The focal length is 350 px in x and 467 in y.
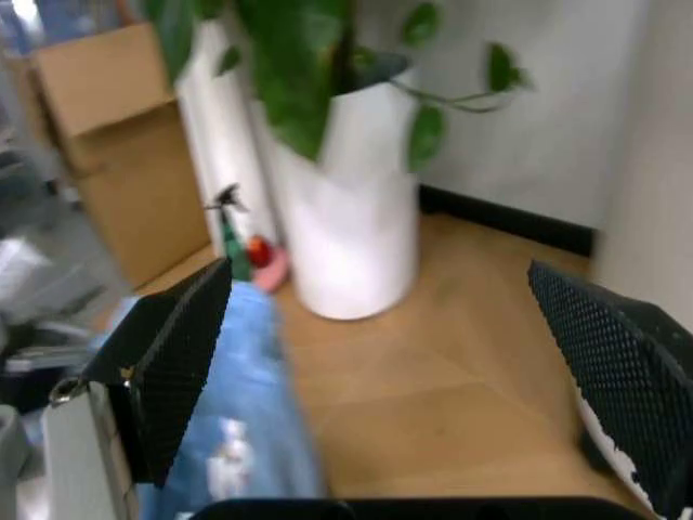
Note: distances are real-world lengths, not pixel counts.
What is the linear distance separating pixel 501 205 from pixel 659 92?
662 mm

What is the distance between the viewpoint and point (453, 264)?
95.0 centimetres

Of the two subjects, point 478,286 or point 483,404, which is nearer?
point 483,404

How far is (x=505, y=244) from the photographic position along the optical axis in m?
0.97

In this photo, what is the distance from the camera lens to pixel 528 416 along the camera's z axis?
61.8 cm

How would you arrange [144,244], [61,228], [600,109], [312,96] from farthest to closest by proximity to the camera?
[61,228], [144,244], [600,109], [312,96]

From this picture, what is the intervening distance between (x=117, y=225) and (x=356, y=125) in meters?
0.83

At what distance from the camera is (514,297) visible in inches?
32.44

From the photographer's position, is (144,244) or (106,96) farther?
(144,244)

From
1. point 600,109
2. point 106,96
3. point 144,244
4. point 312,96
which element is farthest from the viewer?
point 144,244

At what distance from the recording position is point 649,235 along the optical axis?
37.9 centimetres

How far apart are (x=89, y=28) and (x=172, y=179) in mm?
614

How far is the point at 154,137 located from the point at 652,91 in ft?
3.81

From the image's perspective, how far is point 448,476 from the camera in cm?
57.4

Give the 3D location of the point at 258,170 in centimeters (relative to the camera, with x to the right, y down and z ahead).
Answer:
(-25.6, -20.3, 104.1)

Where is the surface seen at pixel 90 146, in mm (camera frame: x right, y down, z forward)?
(-713, -240, 965)

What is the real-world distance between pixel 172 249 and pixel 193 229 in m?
0.09

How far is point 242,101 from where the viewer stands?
3.153 feet

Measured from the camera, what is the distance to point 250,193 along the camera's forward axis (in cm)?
102.9

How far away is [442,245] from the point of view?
3.350 ft

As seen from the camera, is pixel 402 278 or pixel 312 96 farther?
pixel 402 278

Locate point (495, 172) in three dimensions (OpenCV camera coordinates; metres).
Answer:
(0.433, -0.188, 0.985)

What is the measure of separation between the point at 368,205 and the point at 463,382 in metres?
0.34
